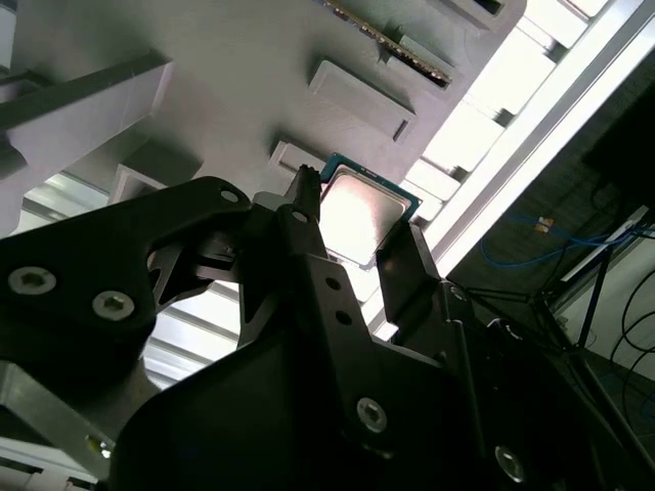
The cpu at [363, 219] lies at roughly 15.6 centimetres from the camera.
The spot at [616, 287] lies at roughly 117.1 centimetres from the camera.
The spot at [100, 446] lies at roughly 6.1 centimetres from the camera.
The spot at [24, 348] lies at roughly 6.2 centimetres from the camera.
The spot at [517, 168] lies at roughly 24.6 centimetres from the camera.
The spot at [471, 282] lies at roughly 135.4 centimetres from the camera.
